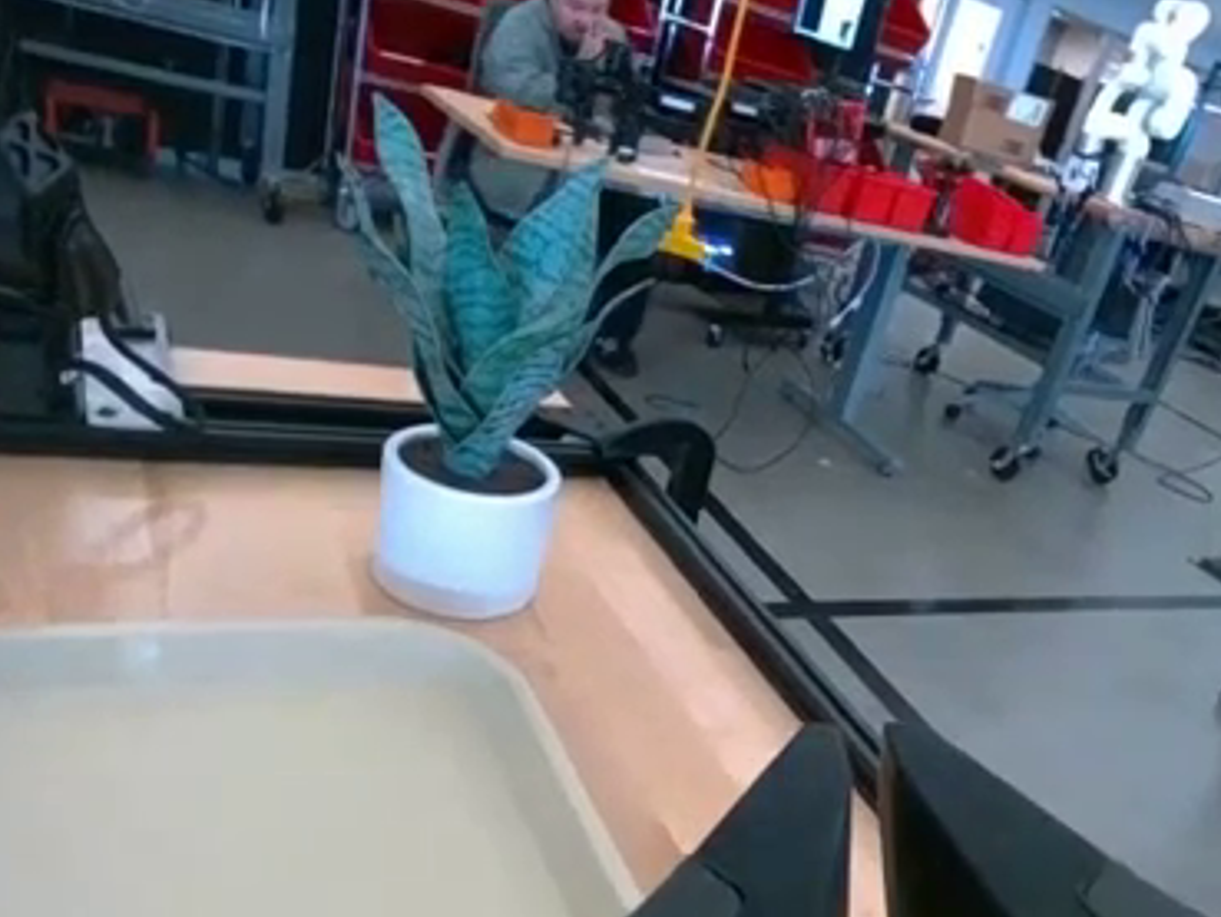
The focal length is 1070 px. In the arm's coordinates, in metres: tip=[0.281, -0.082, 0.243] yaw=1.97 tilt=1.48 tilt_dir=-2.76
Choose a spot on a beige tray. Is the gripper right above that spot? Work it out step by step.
Beige tray: at (34, 812)
Spot straight below the gripper: below the image
Error right in the image ≈ -0.215 m
Error up in the image ≈ 0.210 m
Image right, in the arm's axes = (cos(yaw), sin(yaw)) = (cos(1.97), sin(1.97)) = (-0.389, 0.921)
Image up, in the arm's axes = (-sin(yaw), cos(yaw)) = (-0.921, -0.389)
Move = error right × image right + error up × image up = -0.215 × (-0.389, 0.921) + 0.210 × (-0.921, -0.389) = (-0.110, -0.280) m
New position = tip + move = (0.281, -0.082) + (-0.110, -0.280) = (0.171, -0.362) m
Length of the move = √((-0.110)² + (-0.280)²) = 0.301 m
Lined up (within 0.02 m)? 0.301 ≥ 0.02, so no
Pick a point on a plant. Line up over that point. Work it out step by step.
Plant: at (497, 306)
Spot straight below the gripper: below the image
Error right in the image ≈ -0.122 m
Error up in the image ≈ 0.425 m
Image right, in the arm's axes = (cos(yaw), sin(yaw)) = (cos(1.97), sin(1.97)) = (-0.389, 0.921)
Image up, in the arm's axes = (-sin(yaw), cos(yaw)) = (-0.921, -0.389)
Move = error right × image right + error up × image up = -0.122 × (-0.389, 0.921) + 0.425 × (-0.921, -0.389) = (-0.344, -0.278) m
New position = tip + move = (0.281, -0.082) + (-0.344, -0.278) = (-0.063, -0.360) m
Length of the move = √((-0.344)² + (-0.278)²) = 0.442 m
Lined up before the move (within 0.02 m)? 0.442 ≥ 0.02, so no
